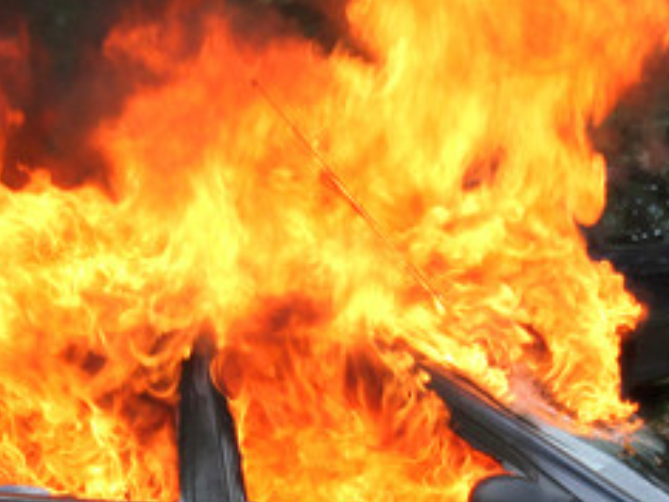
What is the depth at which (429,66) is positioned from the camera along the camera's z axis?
8.17 meters

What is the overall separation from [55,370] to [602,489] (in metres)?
1.66

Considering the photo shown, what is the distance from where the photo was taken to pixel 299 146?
762 cm

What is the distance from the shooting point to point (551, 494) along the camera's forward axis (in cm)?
651

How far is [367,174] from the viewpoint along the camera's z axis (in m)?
7.91

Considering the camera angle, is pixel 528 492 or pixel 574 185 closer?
pixel 528 492

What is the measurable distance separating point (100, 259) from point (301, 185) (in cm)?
70

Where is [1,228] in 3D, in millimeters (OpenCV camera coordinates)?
(-1028, -70, 7345)

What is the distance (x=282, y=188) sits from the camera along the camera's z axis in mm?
7495

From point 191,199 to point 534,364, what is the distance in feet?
3.88

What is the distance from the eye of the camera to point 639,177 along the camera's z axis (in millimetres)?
18062

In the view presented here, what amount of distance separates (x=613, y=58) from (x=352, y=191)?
1546 millimetres

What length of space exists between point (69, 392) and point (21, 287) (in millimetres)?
393

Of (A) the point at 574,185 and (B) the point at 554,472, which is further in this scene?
(A) the point at 574,185

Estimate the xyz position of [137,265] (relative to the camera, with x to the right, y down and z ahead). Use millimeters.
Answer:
(-600, 43, 7240)

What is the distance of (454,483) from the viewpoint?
6.73 m

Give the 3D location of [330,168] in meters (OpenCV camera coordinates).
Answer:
(-0.01, -0.26, 7.55)

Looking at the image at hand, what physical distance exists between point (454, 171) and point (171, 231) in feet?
3.59

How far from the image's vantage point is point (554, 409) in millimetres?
6998

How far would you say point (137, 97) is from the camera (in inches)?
338
